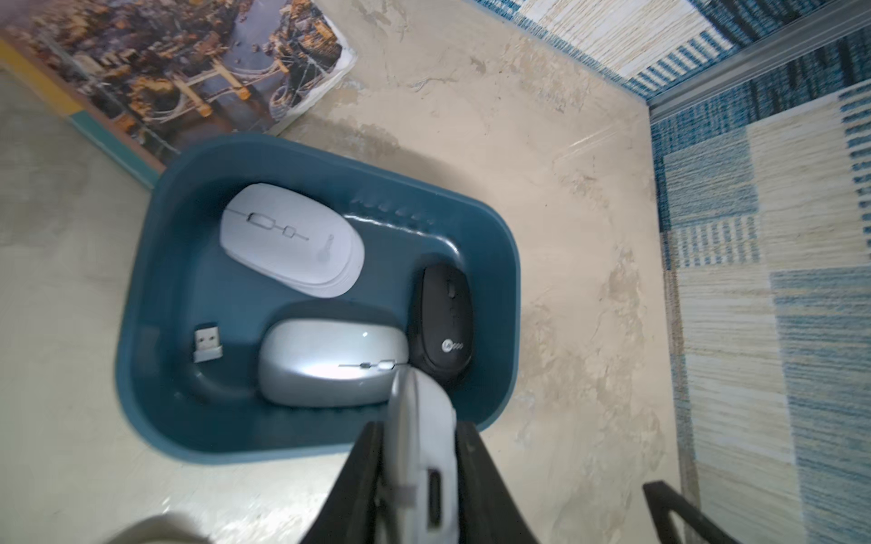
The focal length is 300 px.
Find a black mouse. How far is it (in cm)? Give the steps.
Pixel: (440, 325)
Edges: (409, 325), (472, 325)
Size in the image = 472 − 409 = 63 px
True size ≈ 5.5 cm
Distance = focal length × true size / size in the image = 300 × 5.5 / 63 = 26.2 cm
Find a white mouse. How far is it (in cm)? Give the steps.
Pixel: (286, 235)
Edges: (274, 278), (312, 199)
Size in the image = √((312 − 274)² + (278 − 199)²) = 88 px
True size ≈ 5.7 cm
Distance = focal length × true size / size in the image = 300 × 5.7 / 88 = 19.4 cm
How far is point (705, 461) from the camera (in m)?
0.485
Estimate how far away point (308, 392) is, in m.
0.204
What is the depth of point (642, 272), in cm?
45.7
